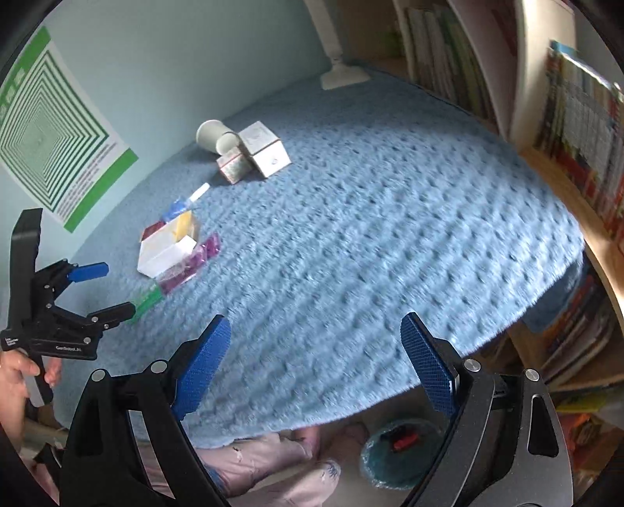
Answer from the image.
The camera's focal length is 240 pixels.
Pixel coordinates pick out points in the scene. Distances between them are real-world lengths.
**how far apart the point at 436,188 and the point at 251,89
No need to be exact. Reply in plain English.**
Roughly 56 cm in a straight line.

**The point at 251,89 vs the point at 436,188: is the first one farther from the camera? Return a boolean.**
True

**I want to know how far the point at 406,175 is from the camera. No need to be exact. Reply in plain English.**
Estimated at 26 cm.

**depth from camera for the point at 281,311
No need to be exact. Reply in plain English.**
23 cm or so.

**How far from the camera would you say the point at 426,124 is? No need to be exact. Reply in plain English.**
It's about 30 cm away.

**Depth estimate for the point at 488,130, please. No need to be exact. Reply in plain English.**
Roughly 25 cm.

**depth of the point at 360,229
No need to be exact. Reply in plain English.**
24 cm.

